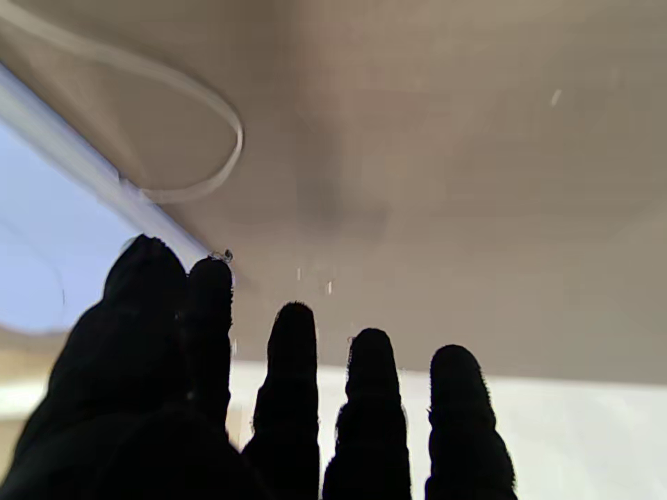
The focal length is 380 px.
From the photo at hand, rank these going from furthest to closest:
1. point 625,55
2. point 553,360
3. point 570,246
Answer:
point 553,360 > point 570,246 > point 625,55

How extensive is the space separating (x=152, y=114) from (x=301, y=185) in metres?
0.073

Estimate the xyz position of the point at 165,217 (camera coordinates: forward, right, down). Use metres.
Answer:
(0.208, -0.097, -0.019)

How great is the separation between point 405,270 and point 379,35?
162 millimetres

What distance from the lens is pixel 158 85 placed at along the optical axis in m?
0.136

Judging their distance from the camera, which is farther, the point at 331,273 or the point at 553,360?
the point at 553,360

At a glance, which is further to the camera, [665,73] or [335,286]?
[335,286]

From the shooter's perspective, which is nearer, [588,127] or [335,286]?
[588,127]

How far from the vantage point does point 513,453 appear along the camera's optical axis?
440 millimetres

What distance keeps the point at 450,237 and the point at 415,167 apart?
65 mm

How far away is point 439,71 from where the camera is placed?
0.135m

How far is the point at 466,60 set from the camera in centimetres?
13.1

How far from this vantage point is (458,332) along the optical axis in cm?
36.2

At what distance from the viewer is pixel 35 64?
0.127 meters

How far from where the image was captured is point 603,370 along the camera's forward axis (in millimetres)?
445

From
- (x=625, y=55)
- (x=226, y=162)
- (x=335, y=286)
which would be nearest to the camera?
(x=625, y=55)

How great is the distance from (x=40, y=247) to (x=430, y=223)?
244 mm

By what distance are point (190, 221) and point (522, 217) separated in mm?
178

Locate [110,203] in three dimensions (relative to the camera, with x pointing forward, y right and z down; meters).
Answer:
(0.186, -0.118, -0.025)

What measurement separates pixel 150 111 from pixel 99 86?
0.79 inches

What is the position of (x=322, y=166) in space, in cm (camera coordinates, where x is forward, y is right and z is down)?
(17.4, -0.6, -3.8)

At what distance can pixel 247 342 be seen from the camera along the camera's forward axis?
0.417 metres

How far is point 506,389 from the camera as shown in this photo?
48.6 cm
